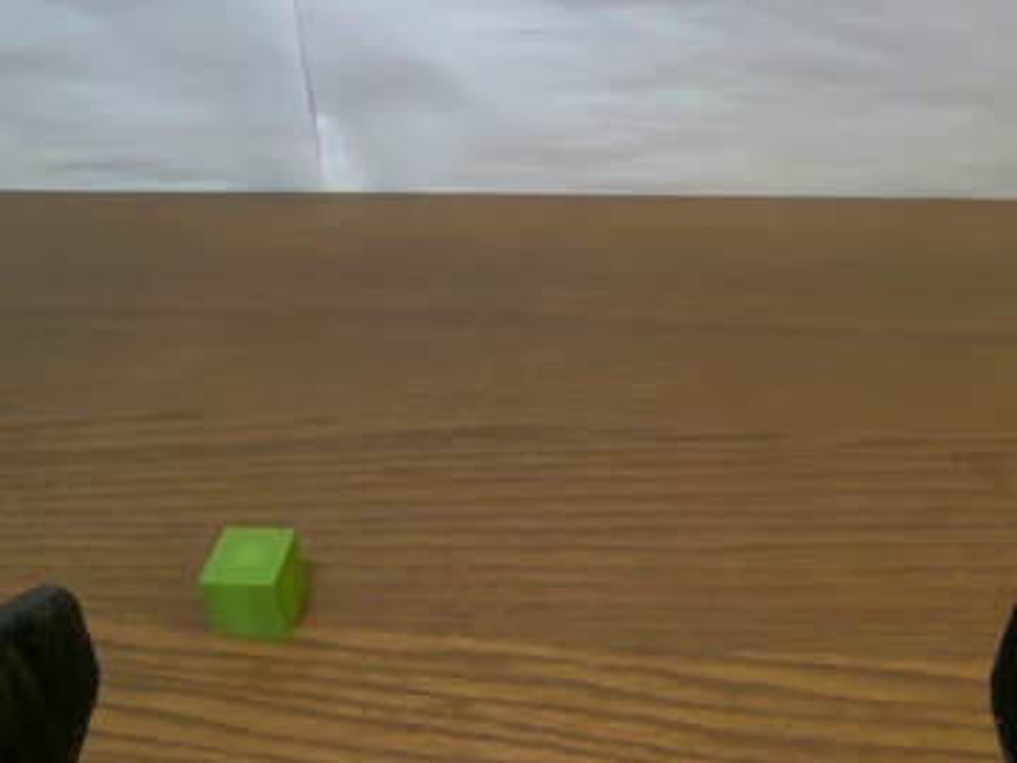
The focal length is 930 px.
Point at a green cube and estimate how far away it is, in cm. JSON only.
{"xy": [255, 580], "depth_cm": 30.9}
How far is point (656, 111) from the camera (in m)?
0.60
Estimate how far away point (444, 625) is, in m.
0.32
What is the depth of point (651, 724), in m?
0.28
